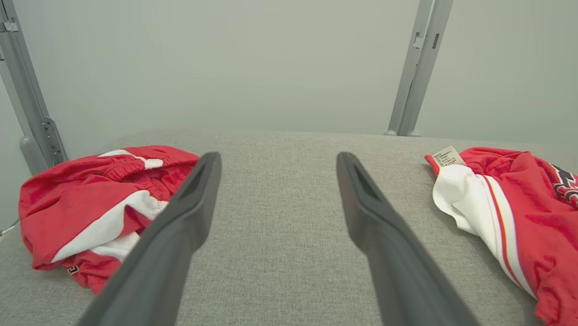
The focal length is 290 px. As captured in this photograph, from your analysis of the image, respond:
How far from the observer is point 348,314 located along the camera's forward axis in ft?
0.771

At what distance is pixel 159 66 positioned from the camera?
69.6cm

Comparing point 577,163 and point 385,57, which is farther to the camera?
point 385,57

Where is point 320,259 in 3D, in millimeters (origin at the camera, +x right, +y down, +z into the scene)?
(28, 87, 273)

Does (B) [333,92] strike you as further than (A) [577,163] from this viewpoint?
Yes

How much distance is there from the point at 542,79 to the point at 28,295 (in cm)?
106.0

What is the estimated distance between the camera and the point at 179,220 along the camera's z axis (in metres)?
0.074

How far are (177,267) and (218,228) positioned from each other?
0.231m

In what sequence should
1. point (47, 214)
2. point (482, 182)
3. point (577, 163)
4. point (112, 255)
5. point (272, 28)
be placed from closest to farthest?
point (112, 255)
point (47, 214)
point (482, 182)
point (577, 163)
point (272, 28)

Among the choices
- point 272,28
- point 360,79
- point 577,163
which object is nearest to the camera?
point 577,163

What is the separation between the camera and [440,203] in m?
0.329

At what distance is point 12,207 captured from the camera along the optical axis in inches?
23.92

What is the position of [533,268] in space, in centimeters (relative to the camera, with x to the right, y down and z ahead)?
(19.5, 8.4, 24.5)

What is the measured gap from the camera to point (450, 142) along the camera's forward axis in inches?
19.98

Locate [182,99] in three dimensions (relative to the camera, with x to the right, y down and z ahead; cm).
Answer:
(-28.5, -16.9, 74.4)

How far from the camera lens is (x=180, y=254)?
7.1 centimetres

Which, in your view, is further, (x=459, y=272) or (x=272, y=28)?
(x=272, y=28)

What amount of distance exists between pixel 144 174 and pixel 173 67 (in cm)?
47.1

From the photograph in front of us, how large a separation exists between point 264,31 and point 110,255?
593 mm

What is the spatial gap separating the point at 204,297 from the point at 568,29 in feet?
3.149

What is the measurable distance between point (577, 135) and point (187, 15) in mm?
1095

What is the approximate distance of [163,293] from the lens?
64 mm

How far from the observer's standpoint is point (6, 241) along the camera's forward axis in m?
0.275
